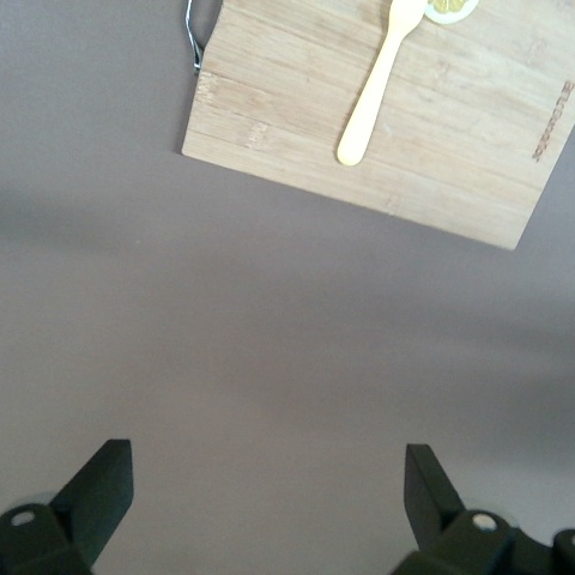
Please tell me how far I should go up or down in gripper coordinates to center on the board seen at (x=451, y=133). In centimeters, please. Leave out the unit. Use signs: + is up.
17.8

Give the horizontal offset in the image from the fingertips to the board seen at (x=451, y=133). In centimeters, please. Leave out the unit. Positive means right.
14.2

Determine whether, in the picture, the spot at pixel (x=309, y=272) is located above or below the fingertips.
above

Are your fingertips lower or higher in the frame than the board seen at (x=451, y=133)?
lower

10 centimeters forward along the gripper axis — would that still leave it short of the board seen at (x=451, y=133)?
yep

